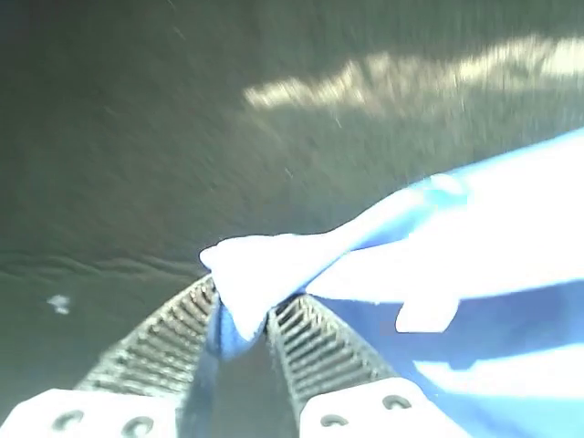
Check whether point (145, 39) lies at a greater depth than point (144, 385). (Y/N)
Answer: Y.
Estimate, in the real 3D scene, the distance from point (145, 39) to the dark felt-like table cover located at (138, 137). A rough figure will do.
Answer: 0.05 metres.
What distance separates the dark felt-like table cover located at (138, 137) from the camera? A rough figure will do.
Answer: 0.24 metres.
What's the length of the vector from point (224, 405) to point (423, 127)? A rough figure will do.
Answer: 0.19 metres.
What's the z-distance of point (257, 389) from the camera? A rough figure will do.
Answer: 0.24 metres.
